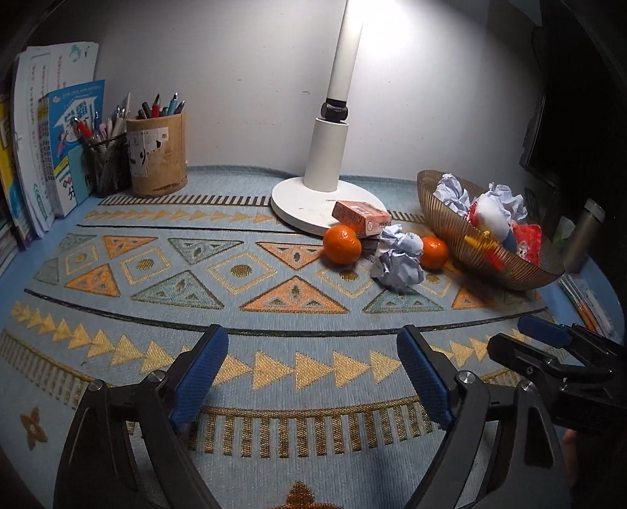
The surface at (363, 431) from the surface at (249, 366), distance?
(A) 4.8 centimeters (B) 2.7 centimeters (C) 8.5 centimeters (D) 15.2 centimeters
C
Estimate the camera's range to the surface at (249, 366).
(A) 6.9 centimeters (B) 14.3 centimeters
B
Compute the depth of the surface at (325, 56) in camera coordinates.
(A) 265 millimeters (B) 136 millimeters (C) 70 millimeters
A
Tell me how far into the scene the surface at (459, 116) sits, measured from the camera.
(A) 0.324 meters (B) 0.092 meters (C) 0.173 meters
A
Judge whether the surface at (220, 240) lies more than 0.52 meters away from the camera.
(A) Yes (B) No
B
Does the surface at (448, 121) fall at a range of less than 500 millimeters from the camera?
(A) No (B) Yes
B
